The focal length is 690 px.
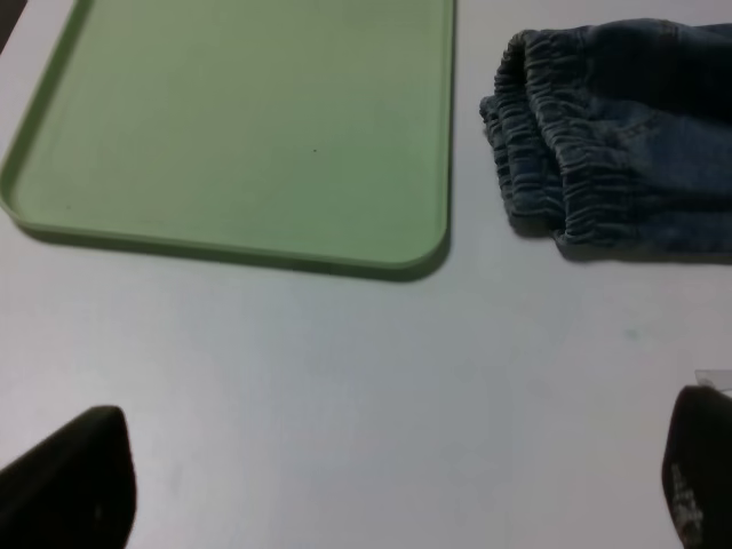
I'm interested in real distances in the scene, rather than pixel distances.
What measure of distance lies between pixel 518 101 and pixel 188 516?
0.927 feet

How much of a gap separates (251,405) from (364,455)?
6.2 centimetres

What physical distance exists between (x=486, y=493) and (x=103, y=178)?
28.1 centimetres

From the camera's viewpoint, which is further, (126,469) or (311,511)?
(311,511)

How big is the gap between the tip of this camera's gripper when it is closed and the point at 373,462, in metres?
0.22

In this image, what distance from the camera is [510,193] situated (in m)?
0.38

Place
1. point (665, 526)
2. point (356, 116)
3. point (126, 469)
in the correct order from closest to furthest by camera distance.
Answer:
point (126, 469) < point (665, 526) < point (356, 116)

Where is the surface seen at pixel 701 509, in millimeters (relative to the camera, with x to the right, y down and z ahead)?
(52, 37, 111)

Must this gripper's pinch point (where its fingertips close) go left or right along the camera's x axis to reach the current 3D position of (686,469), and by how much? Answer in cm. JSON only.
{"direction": "right", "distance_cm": 4.9}

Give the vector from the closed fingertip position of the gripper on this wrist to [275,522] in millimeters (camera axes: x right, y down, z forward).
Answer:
(-47, 81, 195)

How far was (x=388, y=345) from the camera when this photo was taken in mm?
368

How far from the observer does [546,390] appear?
35.6cm

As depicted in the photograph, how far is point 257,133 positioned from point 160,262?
0.10m

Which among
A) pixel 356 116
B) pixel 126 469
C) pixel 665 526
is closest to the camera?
pixel 126 469

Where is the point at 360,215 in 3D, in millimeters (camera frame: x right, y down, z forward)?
(-6, -37, 406)

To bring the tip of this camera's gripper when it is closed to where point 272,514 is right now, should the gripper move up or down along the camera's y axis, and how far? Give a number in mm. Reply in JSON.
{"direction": "down", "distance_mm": 78}

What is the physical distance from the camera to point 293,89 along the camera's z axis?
454 millimetres

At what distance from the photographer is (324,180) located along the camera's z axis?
418 mm

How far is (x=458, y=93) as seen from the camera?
464mm

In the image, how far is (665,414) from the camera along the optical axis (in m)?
0.35

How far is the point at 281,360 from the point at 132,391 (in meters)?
0.07

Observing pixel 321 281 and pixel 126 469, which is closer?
pixel 126 469

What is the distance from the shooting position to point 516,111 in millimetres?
396

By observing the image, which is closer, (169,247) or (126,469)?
(126,469)

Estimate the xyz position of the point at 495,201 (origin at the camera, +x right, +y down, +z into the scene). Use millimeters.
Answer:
(75, -46, 419)

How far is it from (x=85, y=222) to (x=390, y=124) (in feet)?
0.63

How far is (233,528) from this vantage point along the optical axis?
1.039ft
